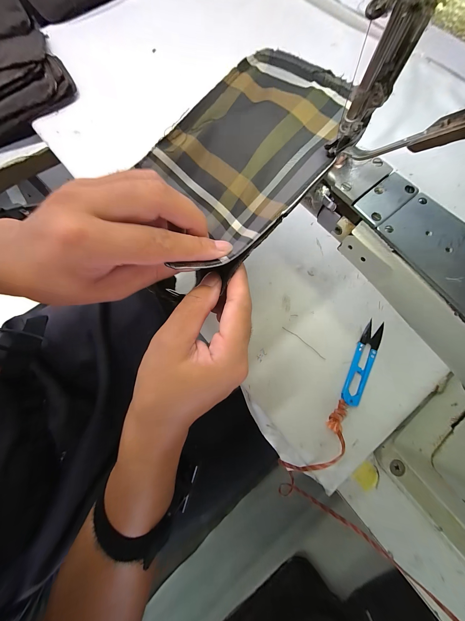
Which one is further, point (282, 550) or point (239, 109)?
point (282, 550)

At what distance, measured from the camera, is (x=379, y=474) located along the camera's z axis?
0.243m

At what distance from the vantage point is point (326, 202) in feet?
0.531

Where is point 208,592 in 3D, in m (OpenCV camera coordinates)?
(-0.047, 0.561, 0.442)

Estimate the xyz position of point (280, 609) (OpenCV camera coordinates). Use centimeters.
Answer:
(7.6, 47.3, 35.2)

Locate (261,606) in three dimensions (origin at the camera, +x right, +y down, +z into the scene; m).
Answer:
(0.046, 0.473, 0.356)

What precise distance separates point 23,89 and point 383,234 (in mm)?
553

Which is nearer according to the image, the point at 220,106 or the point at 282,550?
the point at 220,106

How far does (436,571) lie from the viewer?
219 mm

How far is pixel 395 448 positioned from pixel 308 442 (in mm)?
96

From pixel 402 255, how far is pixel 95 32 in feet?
2.352

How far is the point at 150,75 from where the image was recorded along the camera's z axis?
527mm

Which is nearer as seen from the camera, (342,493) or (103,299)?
(103,299)

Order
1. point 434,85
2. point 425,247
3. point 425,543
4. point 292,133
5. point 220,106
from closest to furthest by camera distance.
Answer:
1. point 425,247
2. point 292,133
3. point 220,106
4. point 425,543
5. point 434,85

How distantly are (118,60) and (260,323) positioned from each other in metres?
0.676

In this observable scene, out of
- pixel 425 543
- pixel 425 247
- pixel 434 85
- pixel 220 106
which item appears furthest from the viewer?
pixel 434 85

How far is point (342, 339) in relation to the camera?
0.259m

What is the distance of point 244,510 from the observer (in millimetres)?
602

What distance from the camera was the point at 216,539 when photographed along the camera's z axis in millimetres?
571

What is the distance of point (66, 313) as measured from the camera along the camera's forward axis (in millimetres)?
375

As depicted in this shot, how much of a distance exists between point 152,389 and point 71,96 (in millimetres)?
496

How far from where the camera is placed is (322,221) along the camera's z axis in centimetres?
17.7

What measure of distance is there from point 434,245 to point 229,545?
72.3cm
